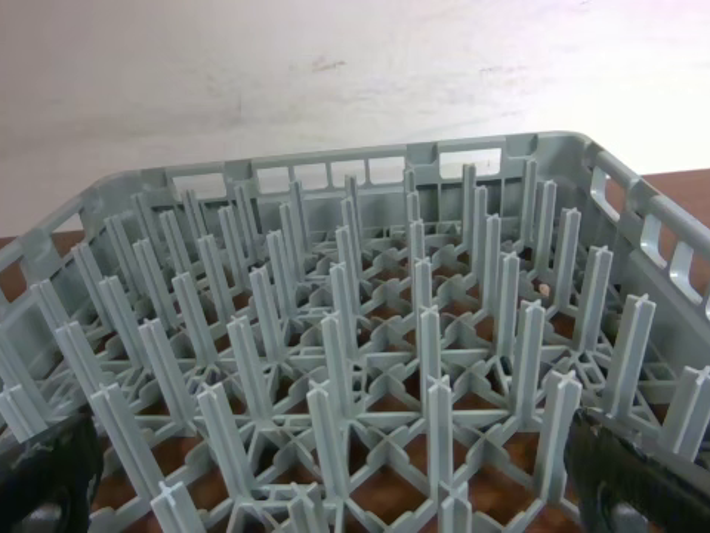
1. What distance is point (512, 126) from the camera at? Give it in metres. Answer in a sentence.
Looking through the camera, point (512, 126) is about 0.578 m away.
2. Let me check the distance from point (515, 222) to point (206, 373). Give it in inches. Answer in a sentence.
distance from point (515, 222) to point (206, 373) is roughly 12.9 in
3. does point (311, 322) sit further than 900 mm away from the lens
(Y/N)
N.
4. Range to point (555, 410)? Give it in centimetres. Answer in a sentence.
Along the camera's viewing axis, point (555, 410) is 21.7 cm out.
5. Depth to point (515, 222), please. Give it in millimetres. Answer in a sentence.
Point (515, 222) is at a depth of 487 mm.
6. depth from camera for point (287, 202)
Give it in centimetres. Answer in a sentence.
Along the camera's viewing axis, point (287, 202) is 49.4 cm out.
